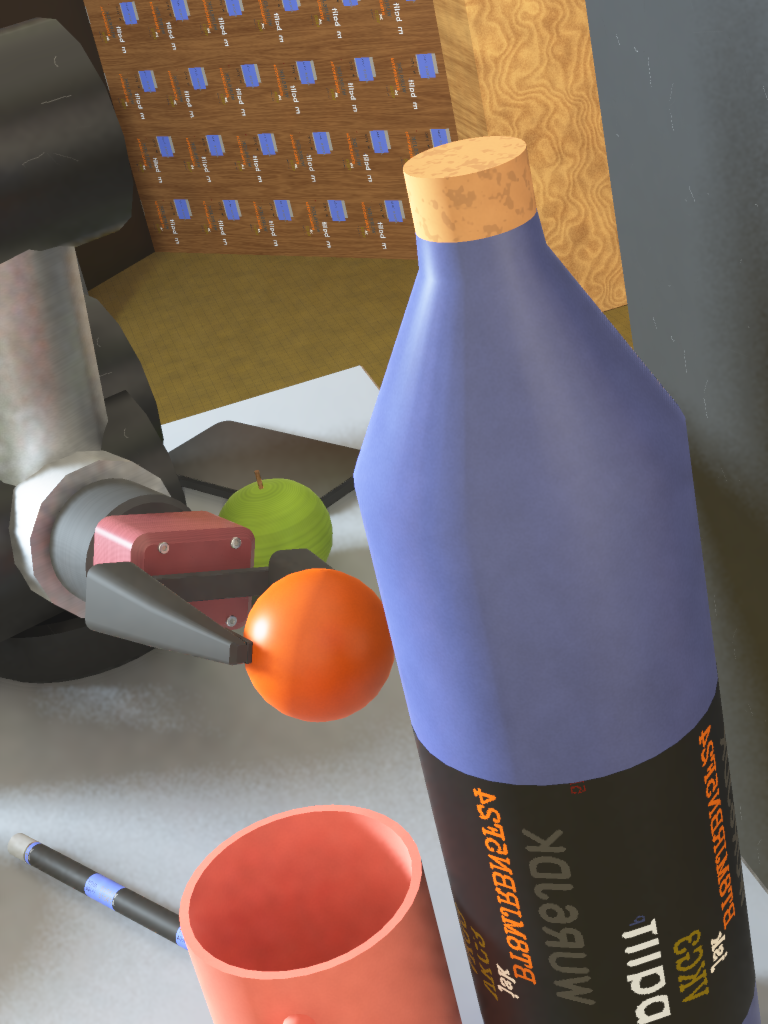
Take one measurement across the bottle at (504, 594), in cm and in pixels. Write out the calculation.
Physical span: about 8.5 cm
Edge pixels: (384, 610), (703, 569)
Span in pixels = sqrt((703 - 384)^2 + (610 - 569)^2) = 322 px
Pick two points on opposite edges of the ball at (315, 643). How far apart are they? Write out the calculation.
Physical span: about 5.5 cm
Edge pixels: (298, 572), (334, 719)
Span in pixels = sqrt((334 - 298)^2 + (719 - 572)^2) = 151 px
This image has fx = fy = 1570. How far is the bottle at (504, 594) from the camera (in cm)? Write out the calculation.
Depth = focal length * physical span / span in pixels = 1570 * 8.5 / 322 = 41.4 cm
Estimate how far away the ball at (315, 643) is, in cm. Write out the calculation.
Depth = focal length * physical span / span in pixels = 1570 * 5.5 / 151 = 57.2 cm
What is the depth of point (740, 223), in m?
0.914
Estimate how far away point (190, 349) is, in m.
3.748
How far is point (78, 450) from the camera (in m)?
0.740
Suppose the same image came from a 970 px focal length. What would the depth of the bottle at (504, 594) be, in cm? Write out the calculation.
Depth = focal length * physical span / span in pixels = 970 * 8.5 / 322 = 25.6 cm
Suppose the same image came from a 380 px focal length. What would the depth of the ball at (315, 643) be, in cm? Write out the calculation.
Depth = focal length * physical span / span in pixels = 380 * 5.5 / 151 = 13.8 cm
